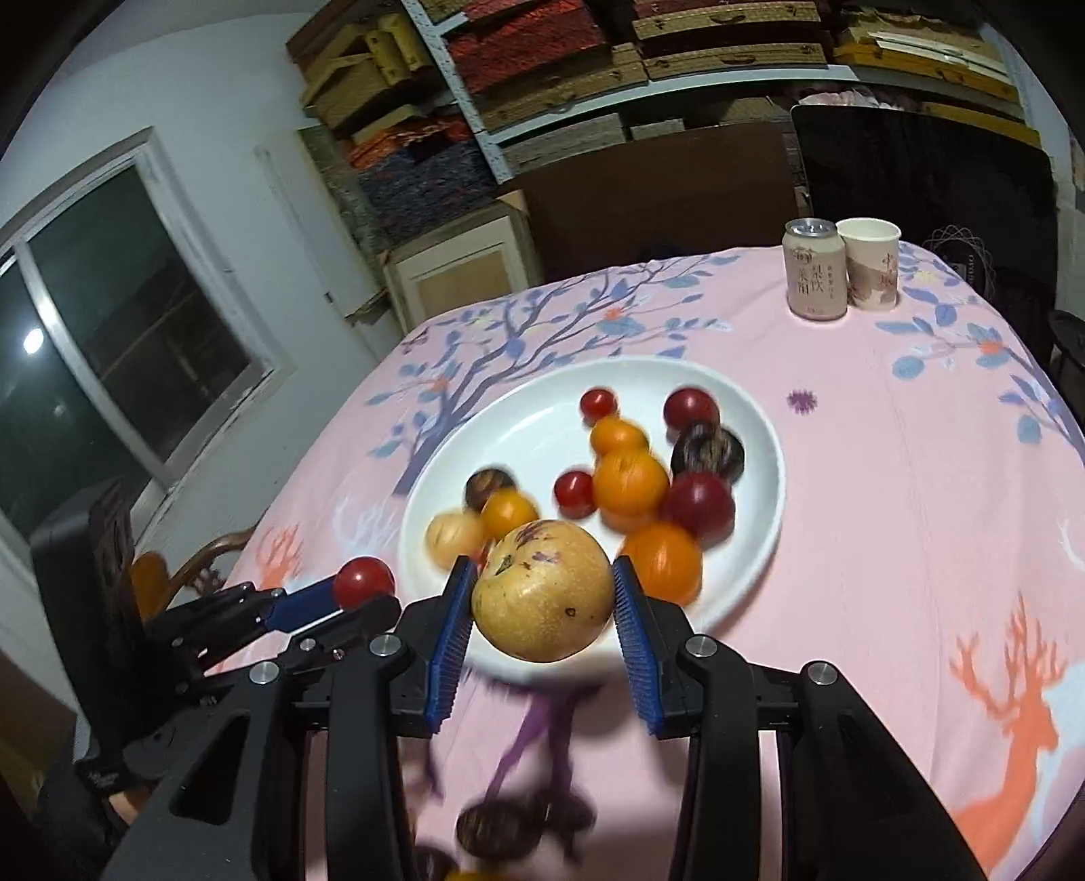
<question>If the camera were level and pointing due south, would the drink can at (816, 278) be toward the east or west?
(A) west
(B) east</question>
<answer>A</answer>
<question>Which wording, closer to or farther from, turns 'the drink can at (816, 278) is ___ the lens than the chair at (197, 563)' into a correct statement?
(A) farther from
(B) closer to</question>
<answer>B</answer>
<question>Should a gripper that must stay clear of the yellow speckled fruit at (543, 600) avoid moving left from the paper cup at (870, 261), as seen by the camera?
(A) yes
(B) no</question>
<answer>A</answer>
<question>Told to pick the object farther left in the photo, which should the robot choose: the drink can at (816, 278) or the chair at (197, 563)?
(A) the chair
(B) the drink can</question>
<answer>A</answer>
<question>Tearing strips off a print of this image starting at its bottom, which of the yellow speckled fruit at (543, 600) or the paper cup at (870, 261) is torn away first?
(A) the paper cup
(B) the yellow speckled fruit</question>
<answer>B</answer>
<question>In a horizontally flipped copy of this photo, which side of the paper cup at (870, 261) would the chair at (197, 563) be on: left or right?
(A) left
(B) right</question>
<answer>B</answer>
